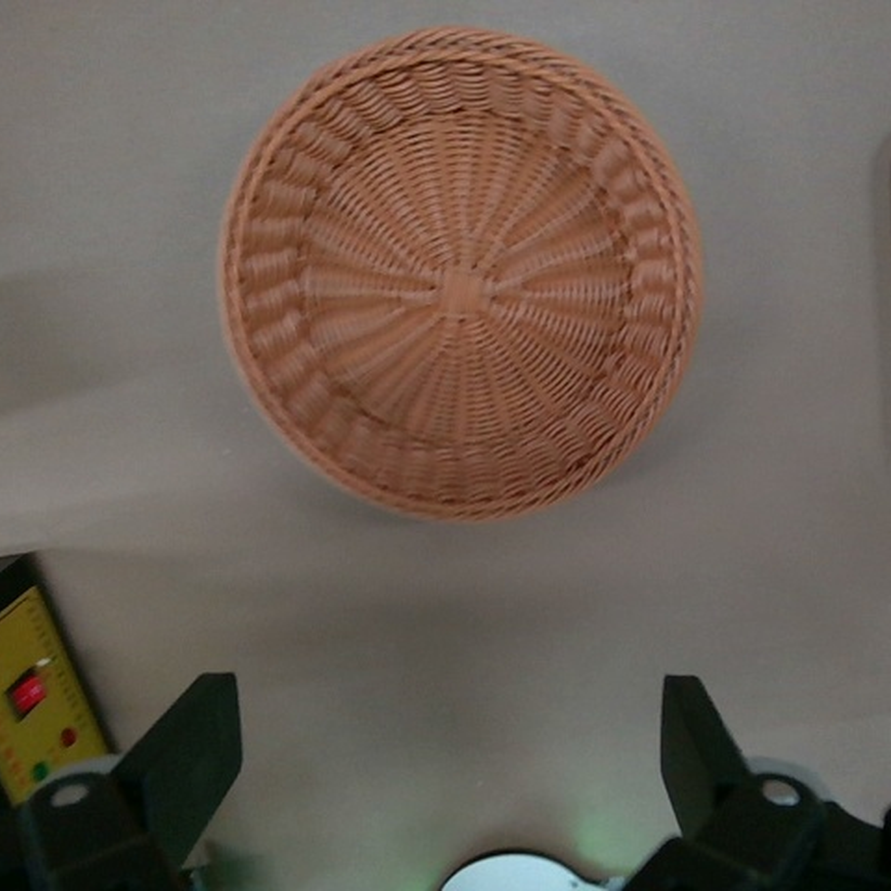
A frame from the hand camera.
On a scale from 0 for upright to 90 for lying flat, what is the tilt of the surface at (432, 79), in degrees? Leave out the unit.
27

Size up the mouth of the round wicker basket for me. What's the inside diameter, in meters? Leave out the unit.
0.274

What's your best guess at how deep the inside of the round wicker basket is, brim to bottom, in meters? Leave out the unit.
0.045

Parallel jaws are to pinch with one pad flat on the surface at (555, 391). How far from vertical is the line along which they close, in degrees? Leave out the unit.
2

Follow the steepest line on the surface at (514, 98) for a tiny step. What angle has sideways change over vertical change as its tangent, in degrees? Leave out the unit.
26

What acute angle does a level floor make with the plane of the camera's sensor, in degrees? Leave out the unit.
19

